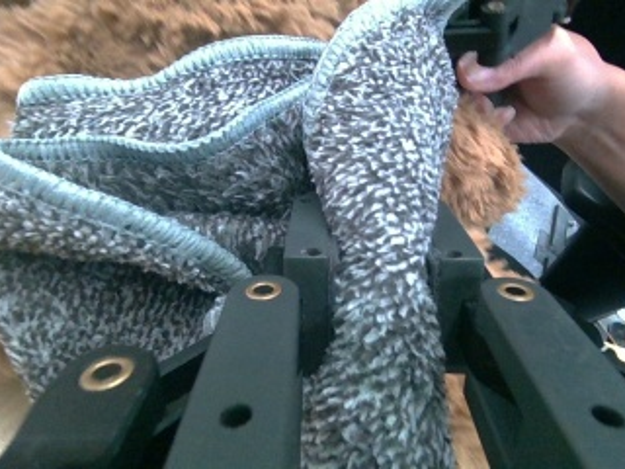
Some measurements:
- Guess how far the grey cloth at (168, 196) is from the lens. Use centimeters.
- 12.1 cm, roughly.
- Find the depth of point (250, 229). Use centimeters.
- That's 12.1 cm.
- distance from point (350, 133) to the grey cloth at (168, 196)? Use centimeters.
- Around 5.7 cm.
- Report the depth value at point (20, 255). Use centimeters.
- Around 10.9 cm.
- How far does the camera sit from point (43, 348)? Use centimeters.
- 10.8 cm.
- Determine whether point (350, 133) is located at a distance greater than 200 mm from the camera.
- No
